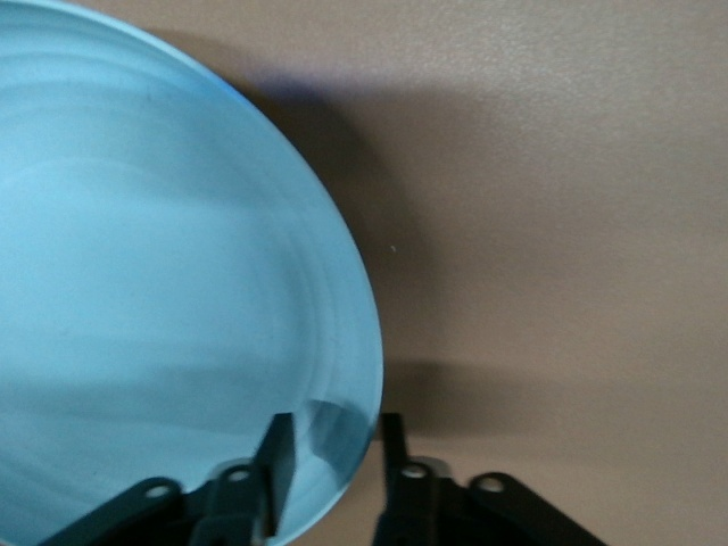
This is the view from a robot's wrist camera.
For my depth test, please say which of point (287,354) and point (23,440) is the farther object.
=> point (23,440)
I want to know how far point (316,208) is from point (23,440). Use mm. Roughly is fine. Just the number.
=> 163
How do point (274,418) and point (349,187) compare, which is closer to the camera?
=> point (349,187)
